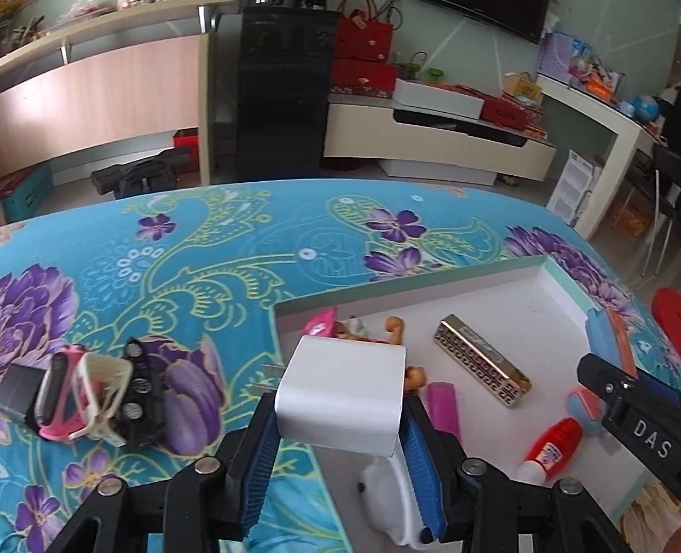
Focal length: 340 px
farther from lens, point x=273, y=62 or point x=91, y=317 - Point x=273, y=62.
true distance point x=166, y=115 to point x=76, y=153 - 56.2 centimetres.
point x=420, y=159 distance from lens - 139.7 centimetres.
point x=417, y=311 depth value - 26.1 centimetres.
